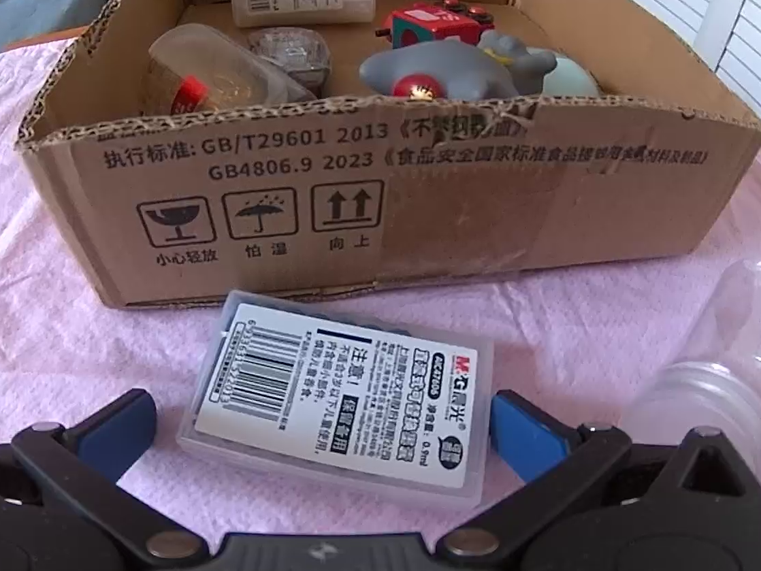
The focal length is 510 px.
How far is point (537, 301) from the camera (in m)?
0.175
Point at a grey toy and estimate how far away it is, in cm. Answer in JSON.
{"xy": [499, 67], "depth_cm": 15.9}
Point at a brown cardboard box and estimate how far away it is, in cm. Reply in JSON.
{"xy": [375, 190], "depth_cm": 13.8}
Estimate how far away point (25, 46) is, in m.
0.313
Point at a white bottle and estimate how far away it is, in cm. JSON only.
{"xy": [753, 353], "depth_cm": 15.7}
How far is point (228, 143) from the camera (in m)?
0.119
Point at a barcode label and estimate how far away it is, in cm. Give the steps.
Location: (265, 359)
Endpoints: (232, 364), (292, 380)
Span in pixels = √((292 − 232)² + (380 − 364)²) = 62 px
True span ≈ 1.8 cm
Distance = focal length × true span ÷ span in pixels = 510 × 1.8 ÷ 62 = 14.8 cm
